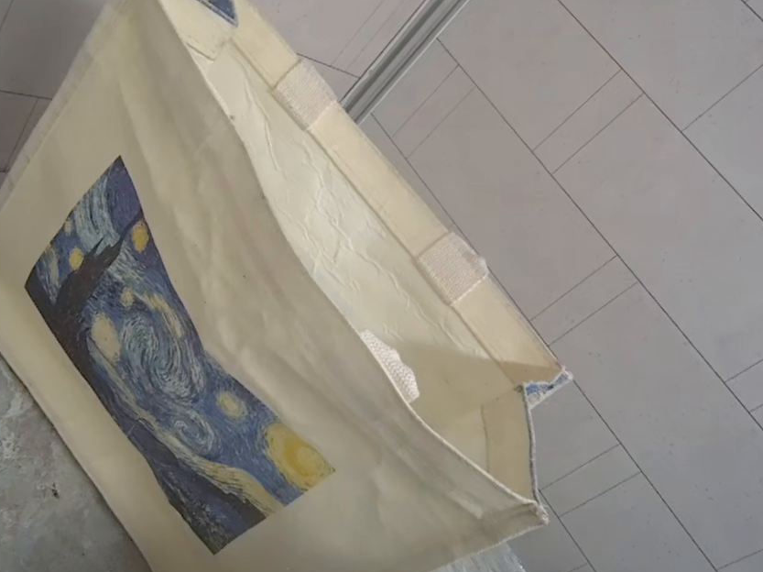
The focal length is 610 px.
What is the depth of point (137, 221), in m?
0.370
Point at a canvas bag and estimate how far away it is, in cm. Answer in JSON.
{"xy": [277, 357], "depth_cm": 31.6}
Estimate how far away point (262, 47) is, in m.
0.441
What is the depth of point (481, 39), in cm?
79.0
